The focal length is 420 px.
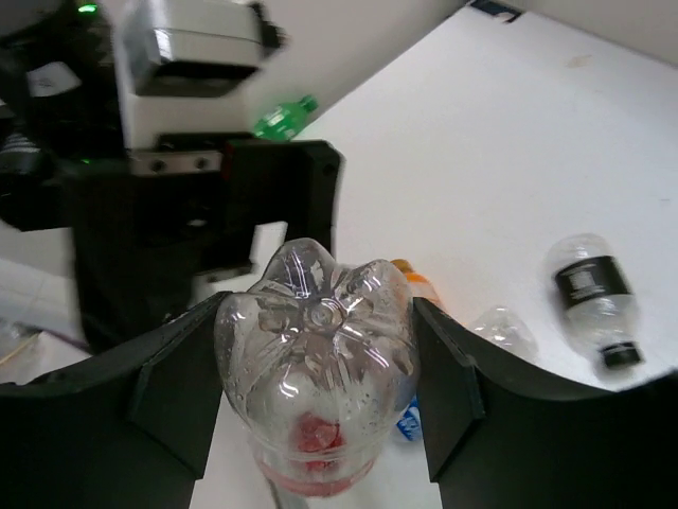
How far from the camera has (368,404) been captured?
4.65 inches

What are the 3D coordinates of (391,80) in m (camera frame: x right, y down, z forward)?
(0.097, -0.335, 0.766)

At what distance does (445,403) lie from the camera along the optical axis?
99mm

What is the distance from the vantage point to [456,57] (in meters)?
0.72

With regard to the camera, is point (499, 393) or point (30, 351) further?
point (30, 351)

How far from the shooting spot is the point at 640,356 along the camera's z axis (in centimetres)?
38.4

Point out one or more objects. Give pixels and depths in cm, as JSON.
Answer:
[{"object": "black-label bottle", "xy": [593, 292], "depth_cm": 40.1}]

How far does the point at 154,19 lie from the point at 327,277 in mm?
101

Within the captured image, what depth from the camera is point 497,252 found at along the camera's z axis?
52.1 cm

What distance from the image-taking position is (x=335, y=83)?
32.04 inches

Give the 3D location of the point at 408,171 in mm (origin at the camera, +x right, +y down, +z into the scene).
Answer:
(107, -138, 642)

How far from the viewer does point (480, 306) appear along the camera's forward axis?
1.629 ft

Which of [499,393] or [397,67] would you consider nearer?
[499,393]

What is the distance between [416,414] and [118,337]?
30.7 centimetres

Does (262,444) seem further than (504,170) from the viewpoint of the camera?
No

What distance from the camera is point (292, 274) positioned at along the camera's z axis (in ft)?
0.46

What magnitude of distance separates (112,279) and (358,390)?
4.79 inches
